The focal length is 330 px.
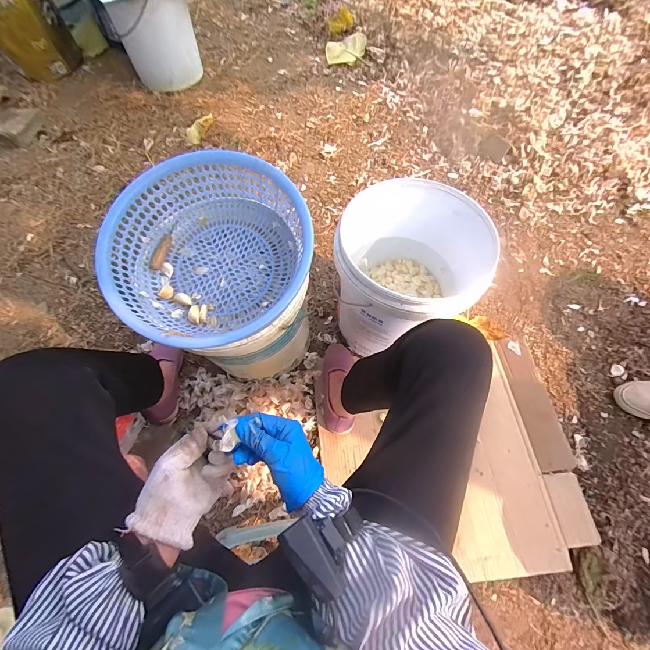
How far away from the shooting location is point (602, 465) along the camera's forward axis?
2.624 feet

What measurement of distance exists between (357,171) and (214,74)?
2.616 feet

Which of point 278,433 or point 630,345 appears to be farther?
point 630,345

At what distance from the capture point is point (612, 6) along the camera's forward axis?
154.1 cm

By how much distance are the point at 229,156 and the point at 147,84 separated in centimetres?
110.5

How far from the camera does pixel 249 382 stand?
0.822 metres

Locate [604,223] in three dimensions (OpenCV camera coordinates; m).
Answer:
(0.961, -0.349, 1.129)

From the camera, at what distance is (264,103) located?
1335 mm

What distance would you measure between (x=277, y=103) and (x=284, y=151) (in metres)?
0.289

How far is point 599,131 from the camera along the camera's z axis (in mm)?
1153

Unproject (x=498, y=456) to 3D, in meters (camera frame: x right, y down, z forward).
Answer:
(0.409, 0.311, 0.775)

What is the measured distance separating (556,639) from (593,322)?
0.786 meters

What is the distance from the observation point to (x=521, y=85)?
123.2cm

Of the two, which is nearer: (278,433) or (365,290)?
(278,433)

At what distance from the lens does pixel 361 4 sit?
1.466 meters

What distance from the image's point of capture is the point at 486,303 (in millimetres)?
973

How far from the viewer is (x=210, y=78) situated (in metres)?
1.366

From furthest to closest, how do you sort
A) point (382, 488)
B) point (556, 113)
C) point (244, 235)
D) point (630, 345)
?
point (556, 113) > point (630, 345) > point (244, 235) > point (382, 488)

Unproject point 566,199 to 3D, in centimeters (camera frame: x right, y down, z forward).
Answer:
(83.8, -43.5, 113.9)

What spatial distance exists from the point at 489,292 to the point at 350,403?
59.3 centimetres

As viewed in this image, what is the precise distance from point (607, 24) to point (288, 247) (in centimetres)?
187.3

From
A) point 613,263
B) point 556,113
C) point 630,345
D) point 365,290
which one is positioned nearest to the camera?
point 365,290
